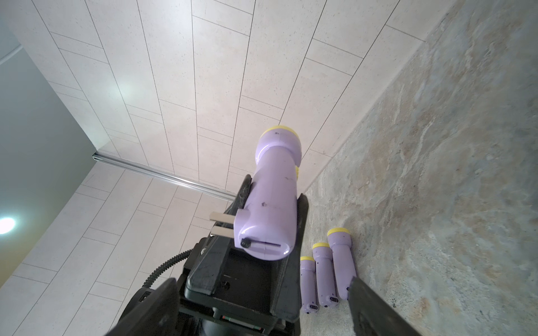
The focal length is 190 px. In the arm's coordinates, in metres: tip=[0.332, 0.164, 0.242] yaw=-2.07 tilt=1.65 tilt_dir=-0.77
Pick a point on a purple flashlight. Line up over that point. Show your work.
Purple flashlight: at (322, 252)
Where the gripper would land: right of the image
Gap right in the image ≈ -0.125 m
Gap up in the image ≈ 0.325 m
Image right, in the arm's axes = (cos(yaw), sin(yaw)) = (cos(-2.07), sin(-2.07)) = (-0.479, -0.878)
Image up, in the arm's axes = (-sin(yaw), cos(yaw)) = (0.878, -0.479)
Move = gap right · image right + gap up · image up = -0.125 · (-0.479, -0.878) + 0.325 · (0.878, -0.479) = (0.345, -0.046) m
New position = tip + move = (0.332, 0.164) + (0.345, -0.046) = (0.677, 0.118) m
Distance to move = √(0.345² + (-0.046)²) = 0.348 m
Lined up already (within 0.02 m)? 0.348 ≥ 0.02, so no
